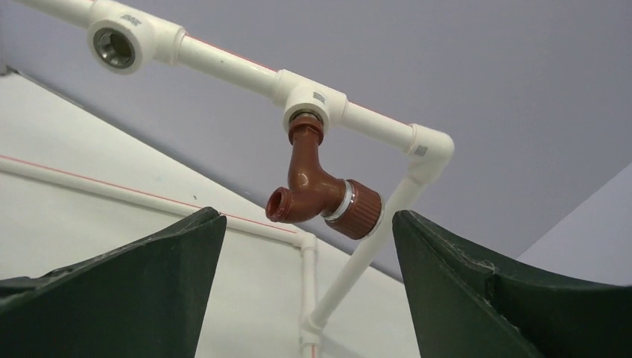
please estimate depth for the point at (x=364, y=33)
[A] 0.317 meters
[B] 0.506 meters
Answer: B
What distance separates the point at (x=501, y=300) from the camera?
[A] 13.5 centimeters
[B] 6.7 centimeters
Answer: B
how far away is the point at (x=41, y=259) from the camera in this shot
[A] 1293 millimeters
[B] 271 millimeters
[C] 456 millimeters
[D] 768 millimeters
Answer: C
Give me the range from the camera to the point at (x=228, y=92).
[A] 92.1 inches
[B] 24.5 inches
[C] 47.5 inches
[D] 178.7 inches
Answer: B
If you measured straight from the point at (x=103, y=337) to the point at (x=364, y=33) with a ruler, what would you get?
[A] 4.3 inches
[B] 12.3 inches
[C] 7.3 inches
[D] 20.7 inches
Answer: D
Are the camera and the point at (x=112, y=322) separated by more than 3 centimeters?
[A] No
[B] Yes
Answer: B
